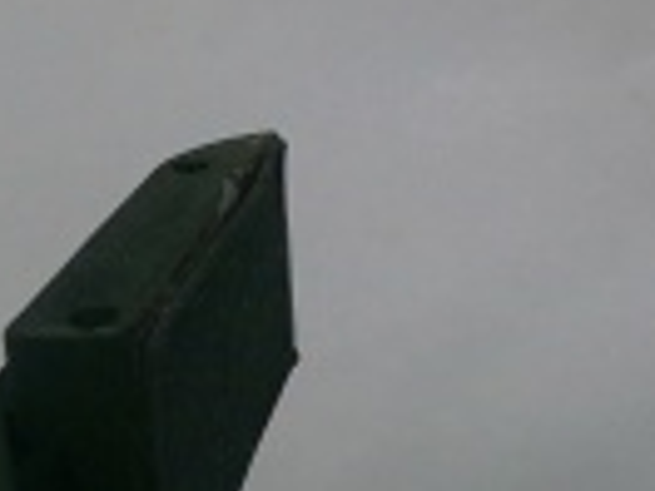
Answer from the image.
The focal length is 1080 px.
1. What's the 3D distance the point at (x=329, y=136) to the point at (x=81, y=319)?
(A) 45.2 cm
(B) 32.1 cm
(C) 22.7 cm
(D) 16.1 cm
(D)
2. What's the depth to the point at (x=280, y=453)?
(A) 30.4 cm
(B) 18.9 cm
(B)
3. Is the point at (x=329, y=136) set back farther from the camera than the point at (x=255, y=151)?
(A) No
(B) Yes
(B)
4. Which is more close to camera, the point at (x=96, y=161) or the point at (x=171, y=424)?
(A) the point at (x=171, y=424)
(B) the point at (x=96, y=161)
(A)
